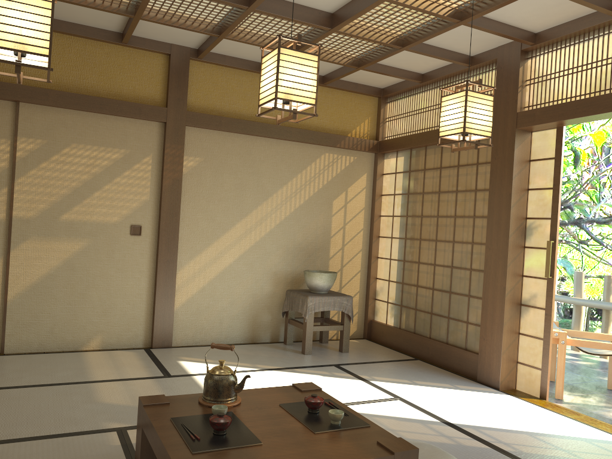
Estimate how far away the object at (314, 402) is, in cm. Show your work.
Endpoints: (304, 400), (324, 400)
Real size ≈ 10.0 cm
Size in the image = 324 − 304 = 20 px
Focal length ≈ 530 px
Depth = focal length × real size / size in the image = 530 × 10.0 / 20 = 265.0 cm
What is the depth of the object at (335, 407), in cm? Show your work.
Endpoints: (324, 400), (348, 415)
Real size ≈ 14.3 cm
Size in the image = √((348 − 324)² + (415 − 400)²) = 28 px
Depth = focal length × real size / size in the image = 530 × 14.3 / 28 = 270.7 cm
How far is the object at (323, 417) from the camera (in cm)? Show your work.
Endpoints: (279, 404), (369, 426)
Real size ≈ 45.9 cm
Size in the image = √((369 − 279)² + (426 − 404)²) = 93 px
Depth = focal length × real size / size in the image = 530 × 45.9 / 93 = 261.6 cm
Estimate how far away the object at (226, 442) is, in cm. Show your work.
Endpoints: (171, 418), (262, 443)
Real size ≈ 41.7 cm
Size in the image = √((262 − 171)² + (443 − 418)²) = 94 px
Depth = focal length × real size / size in the image = 530 × 41.7 / 94 = 235.1 cm
